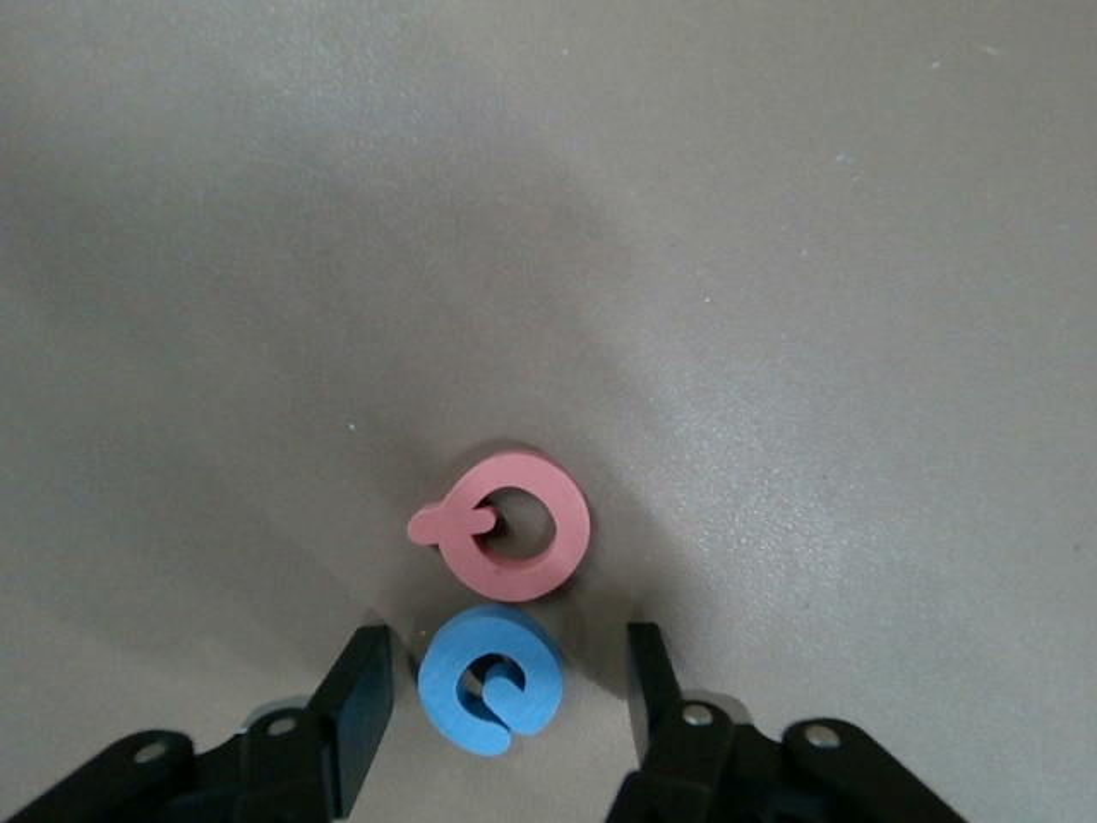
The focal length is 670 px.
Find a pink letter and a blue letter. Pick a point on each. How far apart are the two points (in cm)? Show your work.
Pink letter: pixel (509, 527), depth ≈ 15.0 cm
Blue letter: pixel (494, 681), depth ≈ 14.7 cm
Difference in the image plane ≈ 3.4 cm
Depth difference = 15.0 - 14.7 = 0.3 cm
Distance = sqrt(difference in the image plane^2 + depth difference^2) = sqrt(3.4^2 + 0.3^2) = 3.4 cm
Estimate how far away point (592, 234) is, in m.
0.144
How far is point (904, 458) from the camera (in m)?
0.151
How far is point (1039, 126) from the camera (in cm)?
14.3
